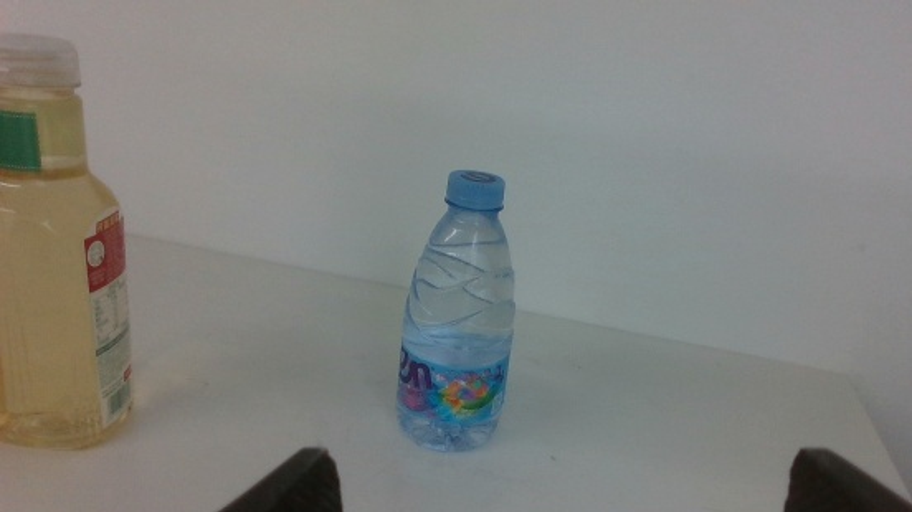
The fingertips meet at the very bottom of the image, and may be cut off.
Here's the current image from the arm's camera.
<question>How much up-down offset separates the green label at <20, 146> from the TCP's approach line in the tool frame? (Unit: cm)</question>
<answer>1.7 up</answer>
<question>How far to the left or right of where the gripper is pointing is the yellow-liquid bottle at <63, 298>? (Unit: cm)</question>
<answer>23.7 left</answer>
<question>Please say if the green label at <20, 146> is on the left or right of the tool.</question>
<answer>left</answer>
<question>Sideways move to line up with the blue cap at <475, 189>, please. (Unit: cm)</question>
<answer>3.7 left</answer>
<question>How far forward until the jaws are level with the yellow-liquid bottle at <63, 298>? (Unit: cm) Number only.</question>
<answer>24.6</answer>
<question>In gripper-forward terms, how far away is the blue cap at <475, 189> from the tips? (Unit: cm) Number only.</question>
<answer>30.2</answer>
